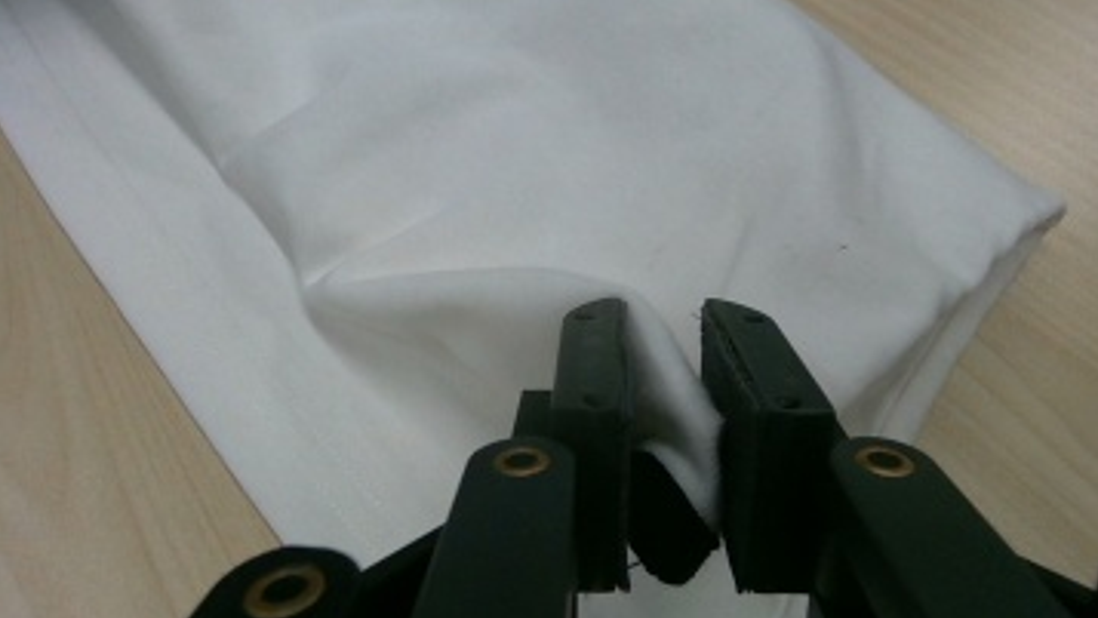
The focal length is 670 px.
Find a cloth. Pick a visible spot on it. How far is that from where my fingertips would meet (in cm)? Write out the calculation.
Where the fingertips would meet: pixel (651, 349), depth ≈ 11.2 cm
Cloth: pixel (379, 146), depth ≈ 18.5 cm
Forward = object depth - fingertip depth = 18.5 - 11.2 = 7.3 cm
Right of the fingertips ≈ -6.9 cm
Down from the fingertips ≈ -5.2 cm
Straight-line distance = √(forward² + right² + down²) = √(7.3² + (-6.9)² + (-5.2)²) = 11.3 cm
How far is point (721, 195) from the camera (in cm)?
18.0
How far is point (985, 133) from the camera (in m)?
0.20
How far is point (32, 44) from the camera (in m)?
0.21
